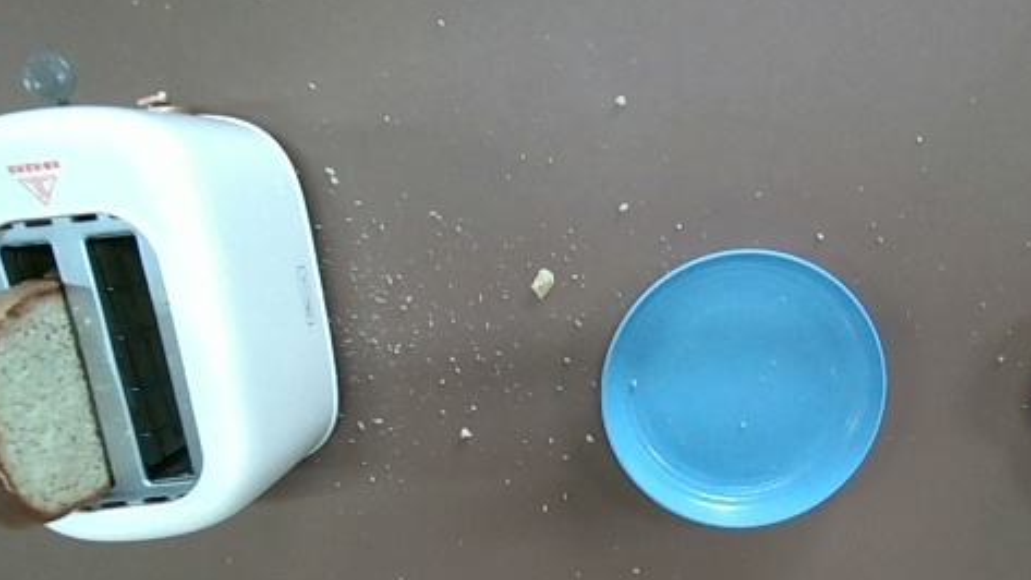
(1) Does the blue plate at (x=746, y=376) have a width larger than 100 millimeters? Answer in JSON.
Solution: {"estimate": true}
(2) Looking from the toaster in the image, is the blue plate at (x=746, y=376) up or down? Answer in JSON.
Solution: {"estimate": "down"}
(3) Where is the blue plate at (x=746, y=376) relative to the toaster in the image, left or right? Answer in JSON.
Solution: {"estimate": "right"}
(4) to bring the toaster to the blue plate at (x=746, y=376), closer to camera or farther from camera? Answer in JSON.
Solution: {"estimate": "farther"}
